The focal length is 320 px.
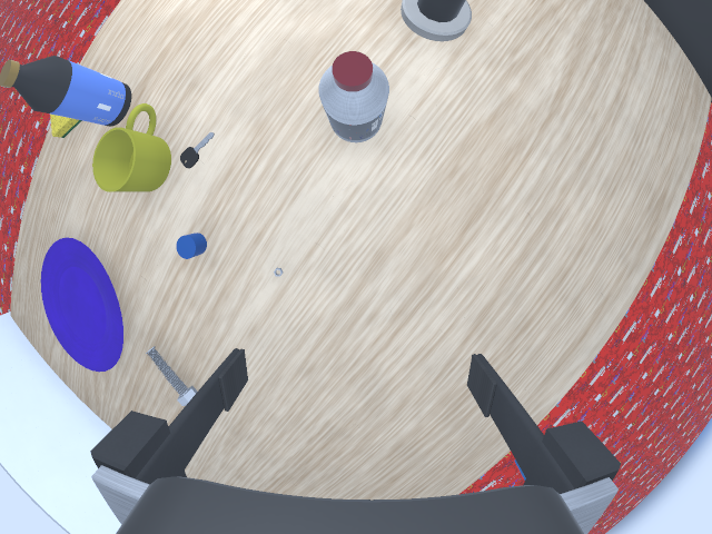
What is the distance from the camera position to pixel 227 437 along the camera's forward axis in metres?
0.439

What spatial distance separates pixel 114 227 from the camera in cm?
37.2

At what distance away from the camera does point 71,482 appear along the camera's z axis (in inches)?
11.65

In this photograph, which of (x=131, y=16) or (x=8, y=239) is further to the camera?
(x=8, y=239)

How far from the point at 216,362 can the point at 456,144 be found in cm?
43.3

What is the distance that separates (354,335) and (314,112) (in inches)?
10.96

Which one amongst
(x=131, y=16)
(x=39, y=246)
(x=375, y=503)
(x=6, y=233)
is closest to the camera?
(x=375, y=503)

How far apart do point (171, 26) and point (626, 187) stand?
719 millimetres

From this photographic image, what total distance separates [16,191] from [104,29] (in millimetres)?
1992

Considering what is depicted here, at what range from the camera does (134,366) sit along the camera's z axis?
0.418 m

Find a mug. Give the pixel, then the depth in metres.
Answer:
(120, 157), 0.325 metres

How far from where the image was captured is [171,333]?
402 millimetres

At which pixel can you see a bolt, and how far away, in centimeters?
[172,377], 39.6 centimeters

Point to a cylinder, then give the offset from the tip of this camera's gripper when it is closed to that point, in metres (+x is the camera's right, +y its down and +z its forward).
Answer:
(191, 245), offset (-0.198, -0.074, 0.204)

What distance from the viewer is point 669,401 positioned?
1376 mm

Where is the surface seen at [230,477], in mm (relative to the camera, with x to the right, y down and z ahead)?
(-232, 391, 462)

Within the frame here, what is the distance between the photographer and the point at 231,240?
373mm

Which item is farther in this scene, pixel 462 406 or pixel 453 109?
pixel 462 406

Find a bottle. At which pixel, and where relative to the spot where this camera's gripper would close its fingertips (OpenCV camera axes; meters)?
[354, 96], offset (-0.002, -0.181, 0.081)

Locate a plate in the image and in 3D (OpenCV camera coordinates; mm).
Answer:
[81, 305], at (-471, 66, 395)

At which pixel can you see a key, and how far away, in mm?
(193, 152), 347 mm

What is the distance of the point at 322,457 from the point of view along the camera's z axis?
441 mm

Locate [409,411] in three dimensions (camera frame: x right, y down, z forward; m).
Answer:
(0.078, 0.208, 0.418)
